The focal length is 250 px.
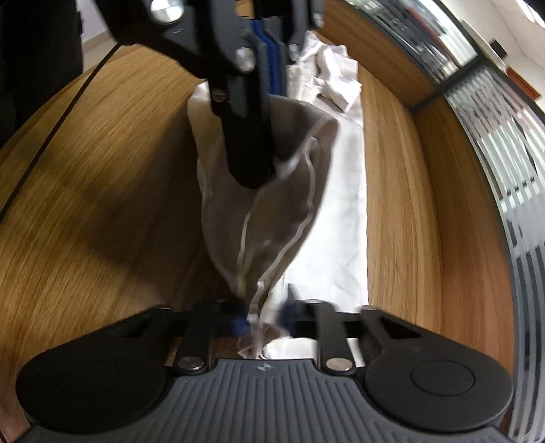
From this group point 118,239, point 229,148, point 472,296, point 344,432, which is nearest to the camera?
point 344,432

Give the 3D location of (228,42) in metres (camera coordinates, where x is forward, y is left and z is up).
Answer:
(0.063, 0.011, 0.058)

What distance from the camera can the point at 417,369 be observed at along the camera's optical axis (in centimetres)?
5.0

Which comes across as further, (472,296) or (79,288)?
(472,296)

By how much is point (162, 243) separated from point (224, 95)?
0.355 feet

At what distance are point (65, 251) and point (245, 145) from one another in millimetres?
126

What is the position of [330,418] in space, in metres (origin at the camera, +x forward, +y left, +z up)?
(0.039, -0.013, -0.036)

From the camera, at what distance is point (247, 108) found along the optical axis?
0.292 ft

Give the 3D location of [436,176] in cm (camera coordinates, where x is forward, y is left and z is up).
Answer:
(49.7, -40.0, 13.0)

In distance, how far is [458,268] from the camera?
14.31 inches

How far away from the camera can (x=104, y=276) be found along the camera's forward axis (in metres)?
0.132

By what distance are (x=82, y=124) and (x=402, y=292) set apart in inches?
15.45

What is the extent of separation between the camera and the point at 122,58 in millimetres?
189

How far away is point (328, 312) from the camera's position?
0.089 meters

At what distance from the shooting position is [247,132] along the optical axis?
0.319 ft

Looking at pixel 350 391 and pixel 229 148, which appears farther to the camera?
pixel 229 148

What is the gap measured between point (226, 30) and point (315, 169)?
0.209 feet

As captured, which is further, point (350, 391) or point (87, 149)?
point (87, 149)

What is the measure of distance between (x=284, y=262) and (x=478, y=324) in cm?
38.5

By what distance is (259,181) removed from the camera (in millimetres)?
114

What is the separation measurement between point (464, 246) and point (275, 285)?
0.448 m

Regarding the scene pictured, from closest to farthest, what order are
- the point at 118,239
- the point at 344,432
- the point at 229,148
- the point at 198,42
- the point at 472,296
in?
the point at 344,432 → the point at 198,42 → the point at 229,148 → the point at 118,239 → the point at 472,296

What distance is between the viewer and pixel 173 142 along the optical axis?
0.188 m
